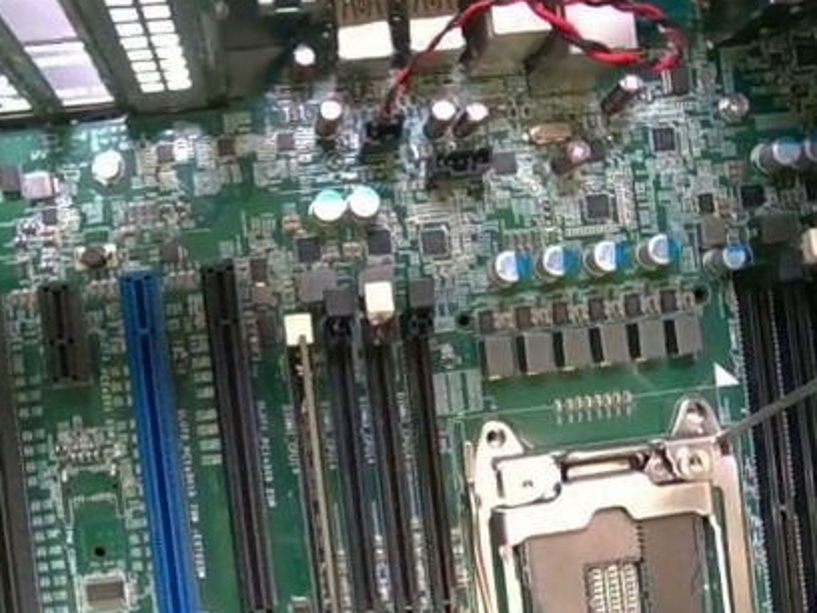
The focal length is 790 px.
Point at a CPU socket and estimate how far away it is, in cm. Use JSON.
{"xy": [613, 553], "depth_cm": 21.3}
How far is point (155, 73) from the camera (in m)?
0.183
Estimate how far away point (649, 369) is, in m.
0.216
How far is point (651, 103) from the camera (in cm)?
21.6
